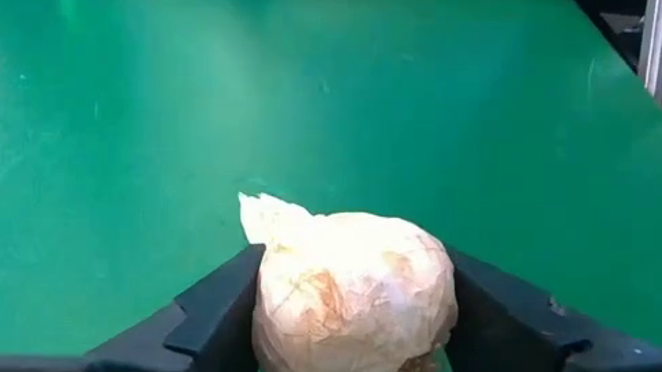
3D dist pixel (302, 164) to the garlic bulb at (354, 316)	0.09 m.
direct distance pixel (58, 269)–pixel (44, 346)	0.02 m.
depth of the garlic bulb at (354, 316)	0.08 m.
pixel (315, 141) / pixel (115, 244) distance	0.08 m.
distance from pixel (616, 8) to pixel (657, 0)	0.06 m.
